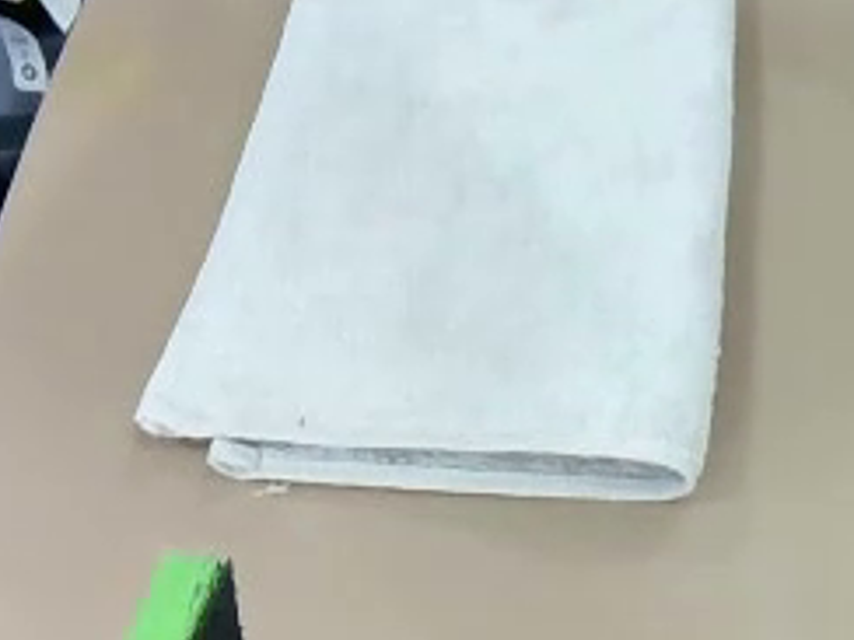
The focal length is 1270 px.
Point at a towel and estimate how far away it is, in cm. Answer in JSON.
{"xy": [463, 274], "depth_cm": 41.5}
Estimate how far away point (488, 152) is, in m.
0.444
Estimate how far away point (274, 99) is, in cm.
46.3
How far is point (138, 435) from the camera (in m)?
0.387
